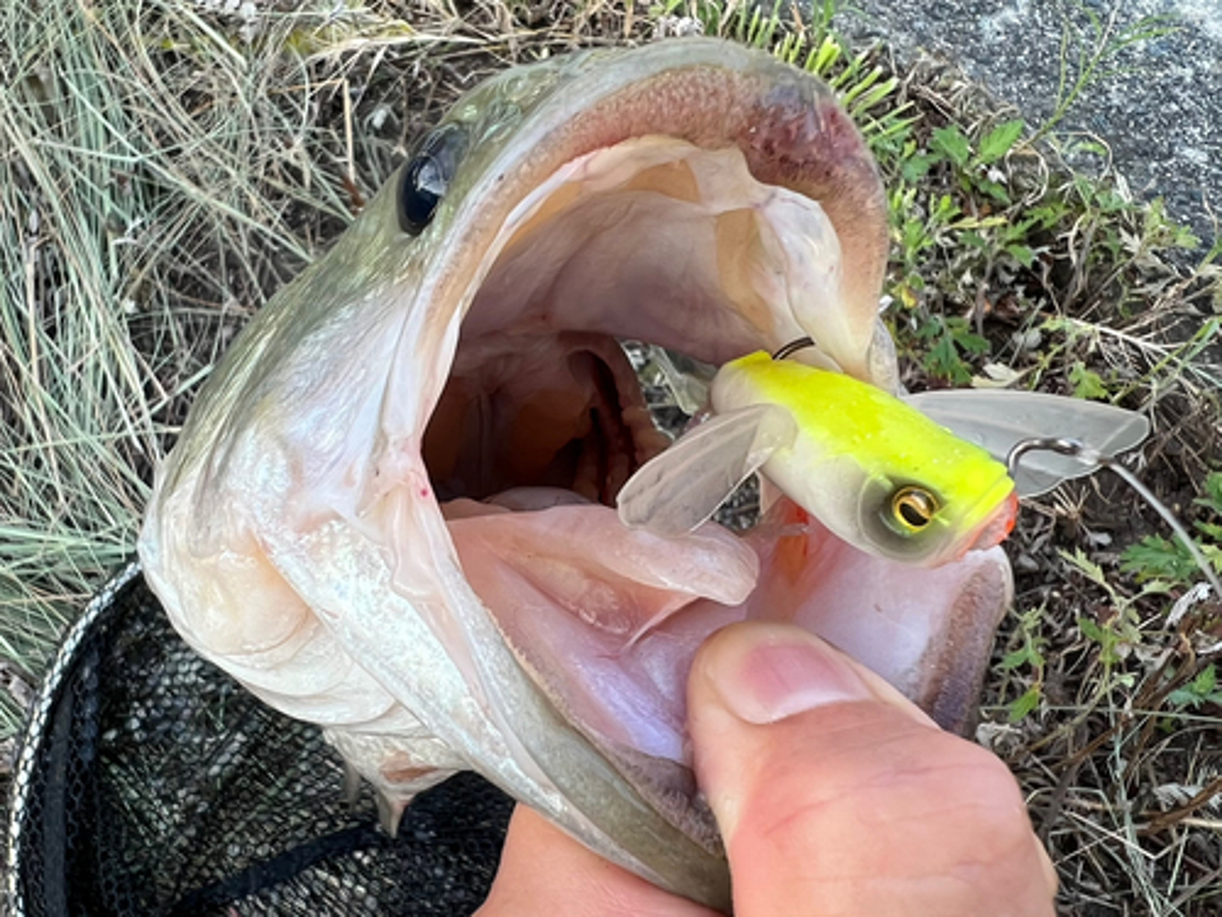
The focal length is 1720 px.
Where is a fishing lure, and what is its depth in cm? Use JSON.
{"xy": [873, 456], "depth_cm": 18.5}
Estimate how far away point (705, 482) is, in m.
0.19
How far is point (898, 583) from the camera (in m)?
0.21
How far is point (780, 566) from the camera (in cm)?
21.9
